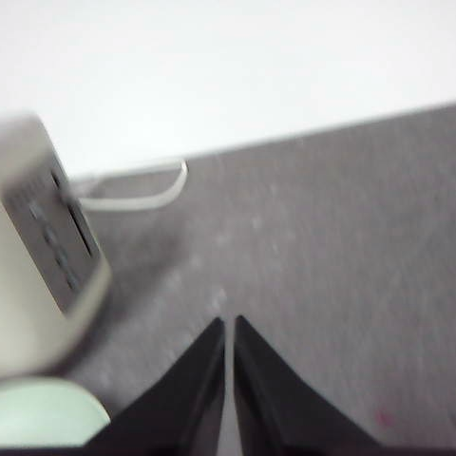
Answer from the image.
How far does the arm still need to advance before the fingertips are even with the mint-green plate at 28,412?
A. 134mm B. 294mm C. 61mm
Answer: A
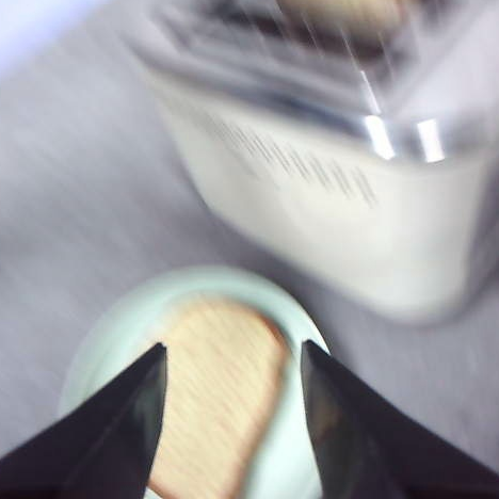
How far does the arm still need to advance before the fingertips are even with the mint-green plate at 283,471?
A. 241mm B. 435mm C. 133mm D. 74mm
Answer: C
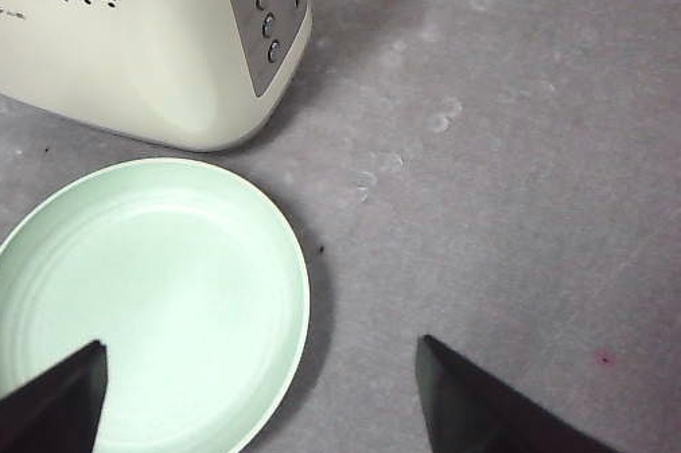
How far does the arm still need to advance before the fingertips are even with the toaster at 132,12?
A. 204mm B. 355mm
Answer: A
